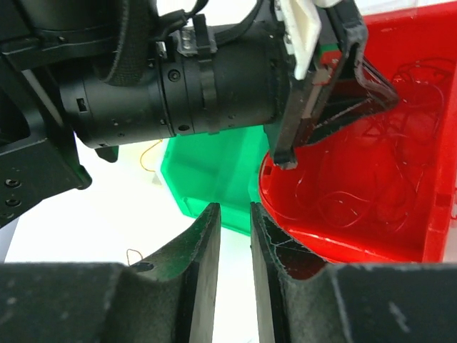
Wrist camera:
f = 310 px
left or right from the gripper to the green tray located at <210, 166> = left
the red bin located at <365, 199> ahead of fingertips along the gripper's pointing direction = 6.4 centimetres
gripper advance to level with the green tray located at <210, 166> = 14.3 centimetres
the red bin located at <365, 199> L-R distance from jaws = right by 11.0 centimetres
